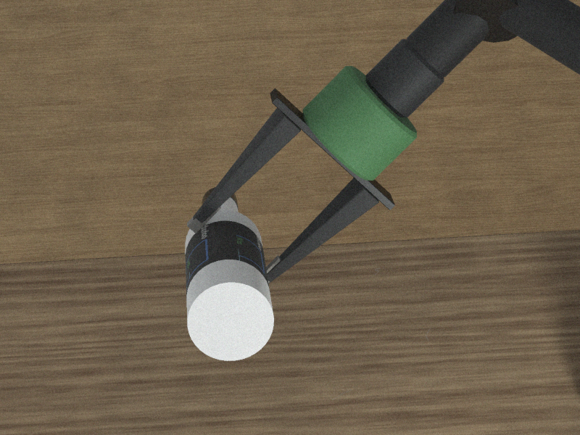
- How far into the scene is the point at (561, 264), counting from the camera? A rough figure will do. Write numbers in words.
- one hundred twenty-three centimetres
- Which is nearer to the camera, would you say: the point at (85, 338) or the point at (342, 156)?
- the point at (342, 156)
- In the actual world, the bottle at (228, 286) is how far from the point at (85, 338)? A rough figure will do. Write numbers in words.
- twenty-five centimetres
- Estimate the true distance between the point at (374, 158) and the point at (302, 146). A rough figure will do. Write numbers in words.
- one hundred centimetres
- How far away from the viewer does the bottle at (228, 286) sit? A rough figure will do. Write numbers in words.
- ninety-nine centimetres
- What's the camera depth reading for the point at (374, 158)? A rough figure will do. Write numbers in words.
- one hundred five centimetres
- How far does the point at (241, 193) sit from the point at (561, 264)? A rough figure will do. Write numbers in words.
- eighty-four centimetres
